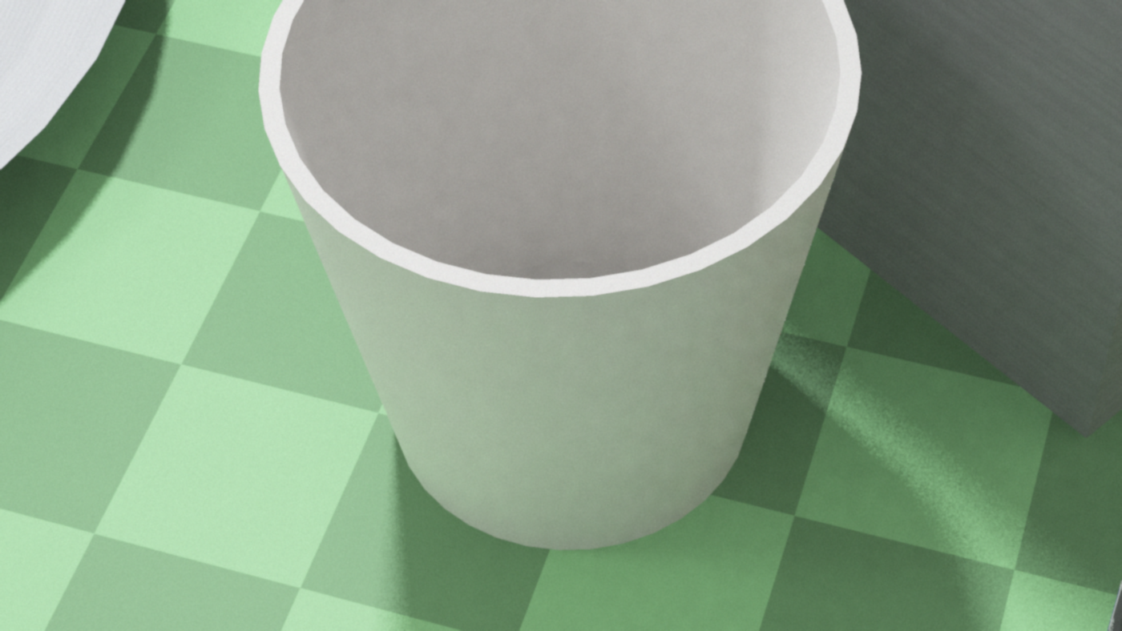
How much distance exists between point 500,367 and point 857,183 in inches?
4.05

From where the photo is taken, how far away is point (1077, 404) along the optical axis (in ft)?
1.36

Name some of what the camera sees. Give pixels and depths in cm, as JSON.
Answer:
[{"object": "cup", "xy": [563, 194], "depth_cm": 43.1}]

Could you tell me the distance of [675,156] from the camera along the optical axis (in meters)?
0.42

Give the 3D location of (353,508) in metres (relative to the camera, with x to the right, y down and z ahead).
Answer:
(-0.035, 0.033, 0.415)

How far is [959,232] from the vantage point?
1.361ft

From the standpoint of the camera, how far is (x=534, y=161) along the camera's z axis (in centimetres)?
42.5

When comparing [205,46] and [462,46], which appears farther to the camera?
[205,46]

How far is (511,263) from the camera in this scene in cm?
43.9

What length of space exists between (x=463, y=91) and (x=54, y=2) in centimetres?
10.3

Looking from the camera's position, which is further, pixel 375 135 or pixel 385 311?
pixel 375 135

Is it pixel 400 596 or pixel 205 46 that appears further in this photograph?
pixel 205 46

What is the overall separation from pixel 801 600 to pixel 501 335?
0.09m

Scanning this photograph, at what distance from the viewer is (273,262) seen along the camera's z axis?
44.9 centimetres

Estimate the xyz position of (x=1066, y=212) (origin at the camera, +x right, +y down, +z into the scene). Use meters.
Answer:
(0.080, -0.016, 0.388)

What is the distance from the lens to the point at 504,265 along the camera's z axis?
1.440 ft

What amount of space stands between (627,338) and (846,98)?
0.05m

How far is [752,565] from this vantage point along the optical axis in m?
0.41
